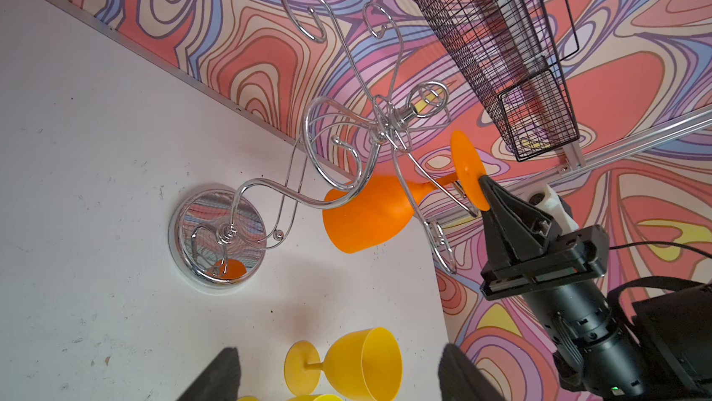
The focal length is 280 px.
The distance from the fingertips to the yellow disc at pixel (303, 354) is 42.5 centimeters.
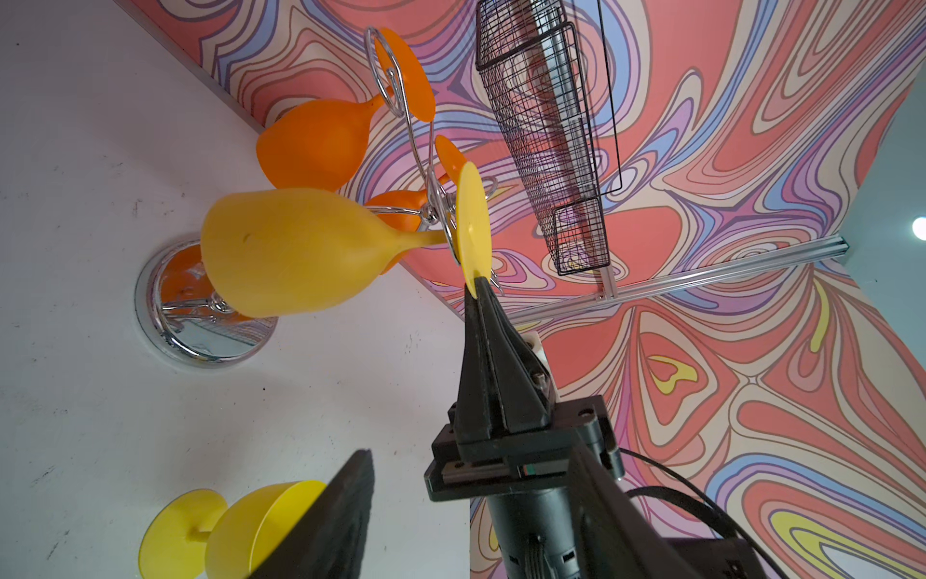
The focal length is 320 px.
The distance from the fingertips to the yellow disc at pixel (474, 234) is 12.5 centimeters.
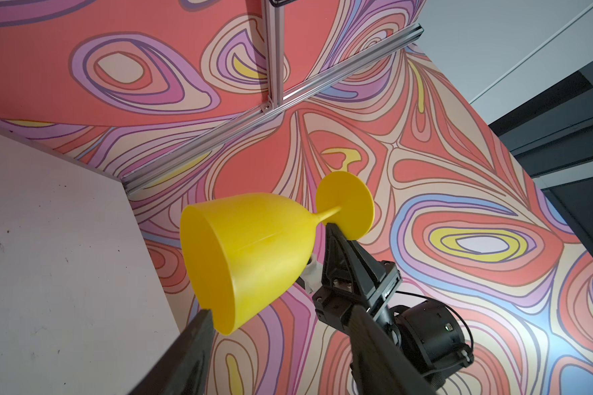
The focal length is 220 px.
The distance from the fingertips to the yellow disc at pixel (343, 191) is 17.7 centimeters.
